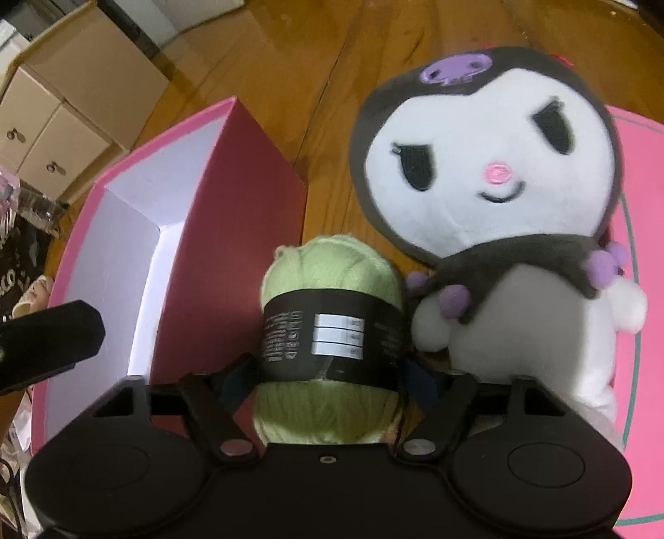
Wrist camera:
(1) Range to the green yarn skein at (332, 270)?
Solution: 0.137 meters
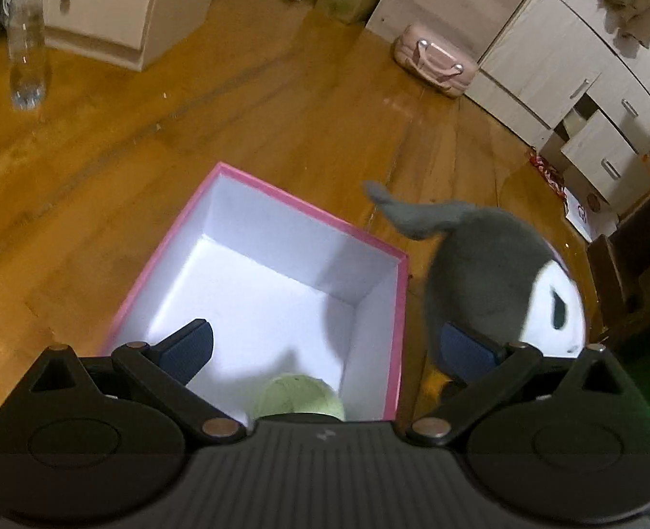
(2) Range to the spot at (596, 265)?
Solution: 0.829 meters
